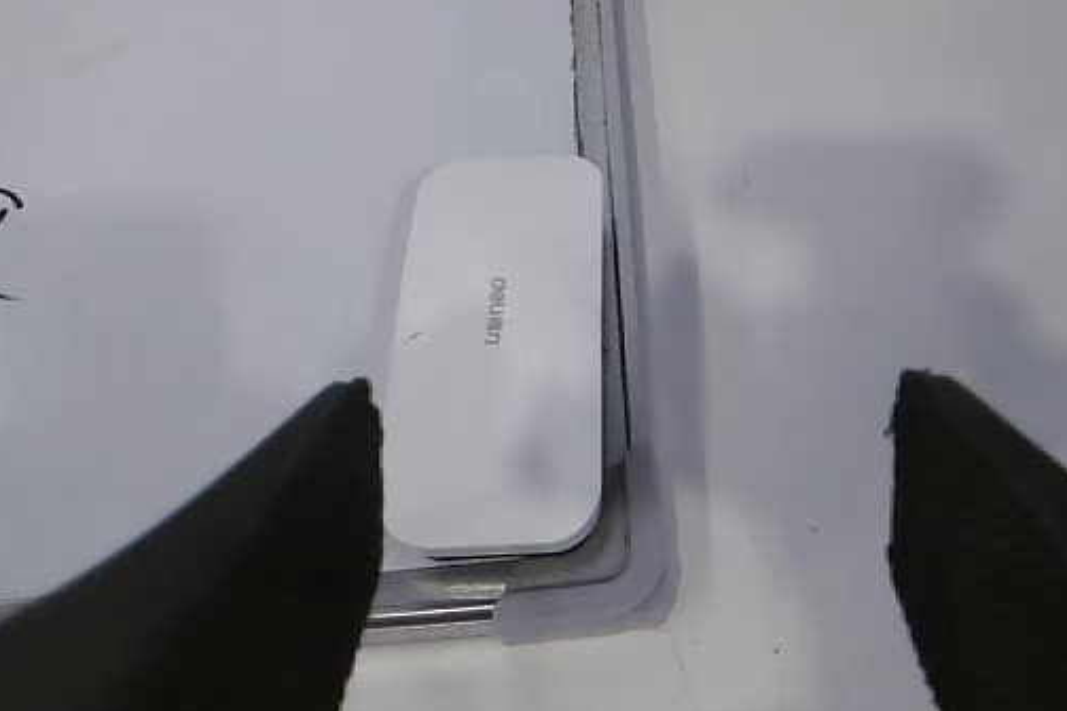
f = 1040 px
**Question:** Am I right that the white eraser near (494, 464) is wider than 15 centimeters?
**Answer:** no

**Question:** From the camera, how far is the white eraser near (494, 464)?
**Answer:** approx. 29.2 centimeters

